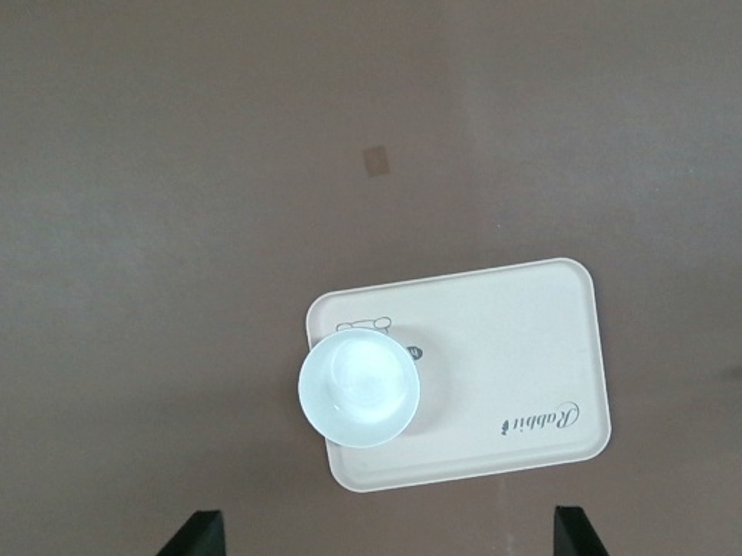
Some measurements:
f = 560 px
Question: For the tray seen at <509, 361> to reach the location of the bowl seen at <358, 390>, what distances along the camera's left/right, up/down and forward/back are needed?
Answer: 6.3 in left, 1.1 in down, 0.5 in back.

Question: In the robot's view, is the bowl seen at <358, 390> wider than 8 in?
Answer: No.

